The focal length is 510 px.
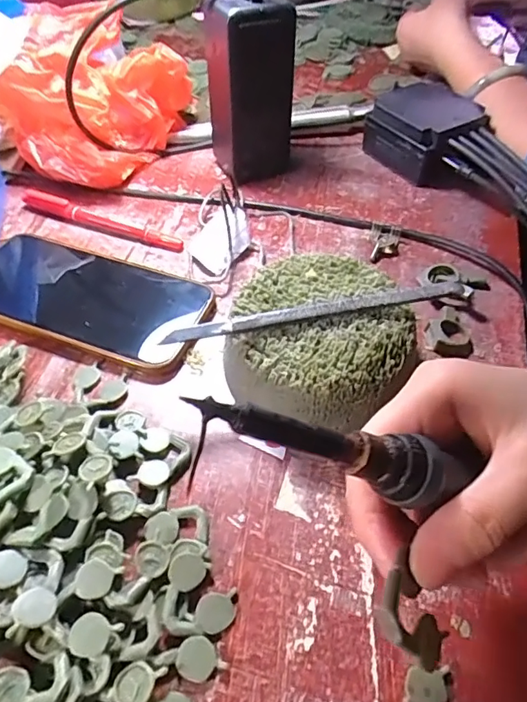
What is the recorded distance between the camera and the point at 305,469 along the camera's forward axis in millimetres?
267

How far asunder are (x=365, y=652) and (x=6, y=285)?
331mm

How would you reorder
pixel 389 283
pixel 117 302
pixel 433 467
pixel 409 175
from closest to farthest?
pixel 433 467 < pixel 389 283 < pixel 117 302 < pixel 409 175

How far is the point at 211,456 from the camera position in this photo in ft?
0.89

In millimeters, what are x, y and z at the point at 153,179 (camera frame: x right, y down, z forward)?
(-95, -149, 440)

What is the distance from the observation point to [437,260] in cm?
37.4

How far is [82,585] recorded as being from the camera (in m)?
0.22

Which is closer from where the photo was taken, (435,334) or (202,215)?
(435,334)

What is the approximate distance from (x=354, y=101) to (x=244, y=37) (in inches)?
8.97

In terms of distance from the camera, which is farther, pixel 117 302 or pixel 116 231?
pixel 116 231

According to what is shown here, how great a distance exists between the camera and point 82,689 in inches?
7.75

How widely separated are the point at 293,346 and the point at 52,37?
0.33m

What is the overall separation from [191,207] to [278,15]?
5.90 inches

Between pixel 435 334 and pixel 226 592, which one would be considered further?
pixel 435 334

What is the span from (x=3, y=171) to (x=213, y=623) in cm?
38.6

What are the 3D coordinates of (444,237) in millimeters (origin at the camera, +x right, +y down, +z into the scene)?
(139, -87, 386)

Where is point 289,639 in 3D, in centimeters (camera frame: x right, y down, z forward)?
(1.1, 12.0, 21.8)

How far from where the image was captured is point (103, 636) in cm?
20.6

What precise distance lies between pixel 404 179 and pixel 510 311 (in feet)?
0.53

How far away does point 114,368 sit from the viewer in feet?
1.01

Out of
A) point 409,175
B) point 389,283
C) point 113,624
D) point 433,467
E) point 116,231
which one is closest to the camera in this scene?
point 433,467

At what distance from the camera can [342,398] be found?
10.10 inches

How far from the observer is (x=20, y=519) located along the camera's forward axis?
0.747 feet
